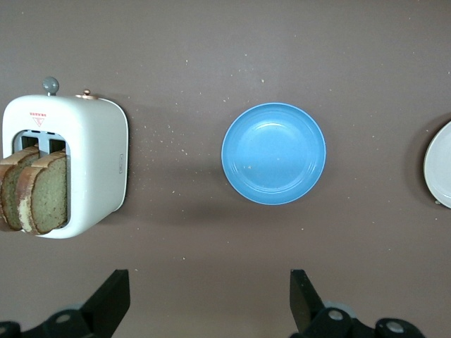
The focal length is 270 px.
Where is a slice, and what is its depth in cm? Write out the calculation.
Position in the image: (41, 190)
Endpoints: (40, 158), (42, 233)
Span in the image = √((42 - 40)² + (233 - 158)²) = 75 px
Physical span ≈ 10.3 cm
Distance from the camera = focal length · physical span / span in the image = 270 · 10.3 / 75 = 37.1 cm
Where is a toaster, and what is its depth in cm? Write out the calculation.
Position in the image: (87, 124)
Endpoints: (47, 95), (101, 219)
Span in the image = √((101 - 47)² + (219 - 95)²) = 135 px
Physical span ≈ 21.7 cm
Distance from the camera = focal length · physical span / span in the image = 270 · 21.7 / 135 = 43.4 cm
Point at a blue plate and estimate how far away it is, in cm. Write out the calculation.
Position in the image: (273, 155)
Endpoints: (237, 190), (310, 117)
Span in the image = √((310 - 237)² + (190 - 117)²) = 103 px
Physical span ≈ 19.8 cm
Distance from the camera = focal length · physical span / span in the image = 270 · 19.8 / 103 = 51.9 cm
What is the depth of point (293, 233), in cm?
58.2
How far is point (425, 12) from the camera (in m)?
0.48
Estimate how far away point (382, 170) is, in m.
0.55
